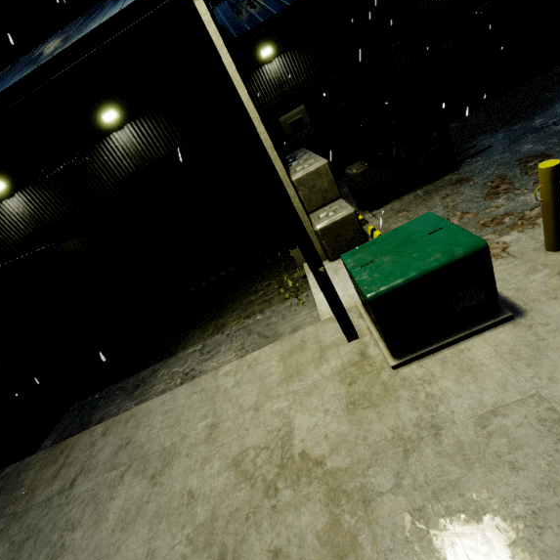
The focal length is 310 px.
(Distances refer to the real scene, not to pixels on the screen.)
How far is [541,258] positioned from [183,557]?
18.2 ft

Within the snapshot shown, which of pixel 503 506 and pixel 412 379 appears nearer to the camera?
pixel 503 506

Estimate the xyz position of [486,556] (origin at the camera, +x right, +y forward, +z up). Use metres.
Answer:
(1.46, 2.10, -1.96)

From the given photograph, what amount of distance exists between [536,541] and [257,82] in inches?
732

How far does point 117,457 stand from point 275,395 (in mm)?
2808

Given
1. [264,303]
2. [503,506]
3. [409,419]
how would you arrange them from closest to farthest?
[503,506]
[409,419]
[264,303]

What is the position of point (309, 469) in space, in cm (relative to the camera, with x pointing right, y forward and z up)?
(32, 325, -202)

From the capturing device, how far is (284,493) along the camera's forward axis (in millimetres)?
3173

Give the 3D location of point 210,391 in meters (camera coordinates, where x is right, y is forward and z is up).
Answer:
(-1.14, 5.17, -1.86)

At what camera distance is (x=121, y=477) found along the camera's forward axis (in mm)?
4531

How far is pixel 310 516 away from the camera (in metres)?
2.87

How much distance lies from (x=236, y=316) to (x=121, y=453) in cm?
416

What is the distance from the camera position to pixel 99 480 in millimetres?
4712

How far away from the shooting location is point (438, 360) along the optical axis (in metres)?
3.57

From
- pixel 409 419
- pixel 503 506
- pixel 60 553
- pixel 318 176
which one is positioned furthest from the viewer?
pixel 318 176

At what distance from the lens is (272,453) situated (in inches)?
143

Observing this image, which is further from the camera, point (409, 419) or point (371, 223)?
point (371, 223)

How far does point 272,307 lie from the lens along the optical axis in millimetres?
7882

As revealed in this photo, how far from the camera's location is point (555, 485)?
2220mm

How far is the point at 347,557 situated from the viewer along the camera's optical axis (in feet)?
8.14

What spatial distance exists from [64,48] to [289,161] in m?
5.58

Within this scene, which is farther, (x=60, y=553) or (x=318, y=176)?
(x=318, y=176)

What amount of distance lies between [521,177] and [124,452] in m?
8.87
